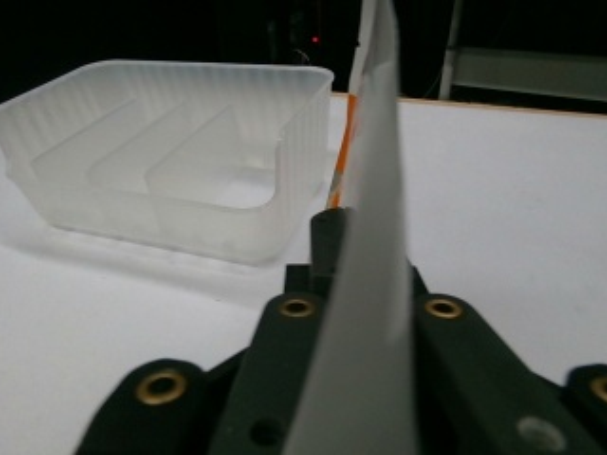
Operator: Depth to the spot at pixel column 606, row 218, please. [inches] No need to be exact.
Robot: approx. 12 inches
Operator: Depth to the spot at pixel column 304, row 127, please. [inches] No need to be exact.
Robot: approx. 11 inches
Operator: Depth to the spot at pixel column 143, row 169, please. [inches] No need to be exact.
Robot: approx. 13 inches
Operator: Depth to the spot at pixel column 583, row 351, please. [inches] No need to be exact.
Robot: approx. 9 inches
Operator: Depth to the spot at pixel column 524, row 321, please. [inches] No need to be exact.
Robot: approx. 9 inches
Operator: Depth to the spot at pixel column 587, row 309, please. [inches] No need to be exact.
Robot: approx. 9 inches
